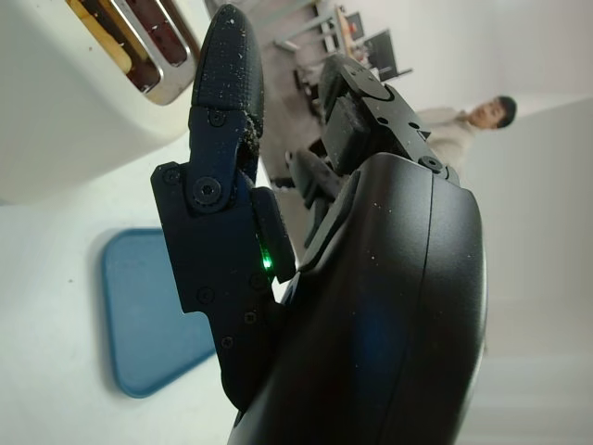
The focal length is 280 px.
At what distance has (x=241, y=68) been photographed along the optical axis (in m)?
0.08

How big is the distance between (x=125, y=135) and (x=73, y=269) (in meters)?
0.16

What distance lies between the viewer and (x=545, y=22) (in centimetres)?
234.3

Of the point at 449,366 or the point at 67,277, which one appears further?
the point at 67,277

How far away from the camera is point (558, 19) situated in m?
2.30

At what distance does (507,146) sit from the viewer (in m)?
2.50

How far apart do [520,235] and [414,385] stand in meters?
3.31

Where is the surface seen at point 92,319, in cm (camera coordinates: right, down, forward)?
(-17.1, 8.7, 24.2)

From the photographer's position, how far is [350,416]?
58mm

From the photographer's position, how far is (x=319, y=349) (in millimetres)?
63

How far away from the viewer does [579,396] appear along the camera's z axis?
8.090 ft

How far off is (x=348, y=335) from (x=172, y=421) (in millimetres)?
318

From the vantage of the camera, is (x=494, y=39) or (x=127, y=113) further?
(x=494, y=39)

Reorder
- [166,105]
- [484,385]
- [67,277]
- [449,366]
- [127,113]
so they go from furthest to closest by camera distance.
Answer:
[484,385] → [67,277] → [166,105] → [127,113] → [449,366]

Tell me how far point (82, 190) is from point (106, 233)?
0.04 metres

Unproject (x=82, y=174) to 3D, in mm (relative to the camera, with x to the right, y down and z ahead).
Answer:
(-136, -29, 182)

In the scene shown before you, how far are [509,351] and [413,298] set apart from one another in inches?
144.73

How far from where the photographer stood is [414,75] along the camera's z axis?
2798 millimetres

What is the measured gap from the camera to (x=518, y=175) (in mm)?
2513

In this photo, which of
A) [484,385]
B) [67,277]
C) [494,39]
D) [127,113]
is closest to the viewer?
[127,113]

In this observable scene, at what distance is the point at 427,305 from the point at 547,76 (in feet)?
11.51

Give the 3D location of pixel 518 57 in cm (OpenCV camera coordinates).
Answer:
(208.2, -145.8, 247.6)
